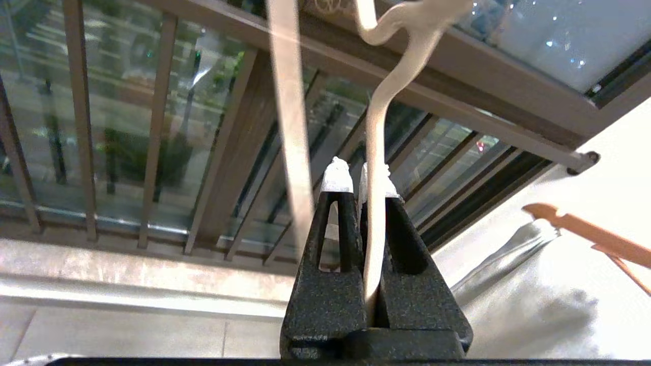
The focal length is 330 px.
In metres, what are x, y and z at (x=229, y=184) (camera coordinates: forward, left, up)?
(0.847, 0.251, -0.002)

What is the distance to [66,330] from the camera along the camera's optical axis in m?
1.037

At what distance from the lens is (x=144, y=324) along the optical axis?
113.2cm

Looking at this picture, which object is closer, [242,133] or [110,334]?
[242,133]

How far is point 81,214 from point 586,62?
134.5 centimetres

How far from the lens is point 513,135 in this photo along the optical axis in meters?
0.726

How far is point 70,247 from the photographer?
945 mm

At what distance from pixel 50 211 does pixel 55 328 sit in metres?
0.394

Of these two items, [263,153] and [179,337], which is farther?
[179,337]

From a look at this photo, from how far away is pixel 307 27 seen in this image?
1.825 feet

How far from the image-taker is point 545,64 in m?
0.689

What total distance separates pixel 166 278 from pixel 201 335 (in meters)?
0.321

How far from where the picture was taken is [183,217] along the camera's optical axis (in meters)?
0.990

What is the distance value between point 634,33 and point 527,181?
1.239 feet

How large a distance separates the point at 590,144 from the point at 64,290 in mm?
1583

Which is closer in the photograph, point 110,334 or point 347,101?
point 347,101

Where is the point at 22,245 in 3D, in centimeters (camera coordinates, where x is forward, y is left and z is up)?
(90.7, 84.5, -17.2)

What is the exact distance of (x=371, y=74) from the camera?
1.966 feet

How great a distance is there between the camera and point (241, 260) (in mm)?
1098

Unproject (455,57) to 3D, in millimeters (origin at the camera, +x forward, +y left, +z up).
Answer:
(629, -245, 241)

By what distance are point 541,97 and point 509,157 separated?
7.27 inches
